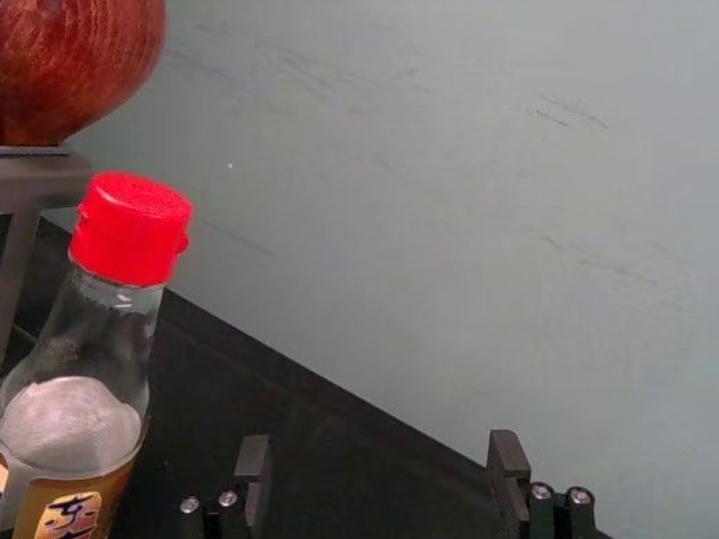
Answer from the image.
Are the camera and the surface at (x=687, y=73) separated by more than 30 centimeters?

yes

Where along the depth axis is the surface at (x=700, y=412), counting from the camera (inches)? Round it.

It's roughly 26 inches from the lens.

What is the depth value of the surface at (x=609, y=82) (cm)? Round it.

Roughly 60 centimeters.

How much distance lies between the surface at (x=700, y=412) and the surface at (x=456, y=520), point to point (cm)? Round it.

roughly 47 centimeters

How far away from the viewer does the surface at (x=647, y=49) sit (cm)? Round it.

Around 58 centimeters.

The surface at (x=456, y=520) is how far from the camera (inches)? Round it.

Roughly 14 inches.

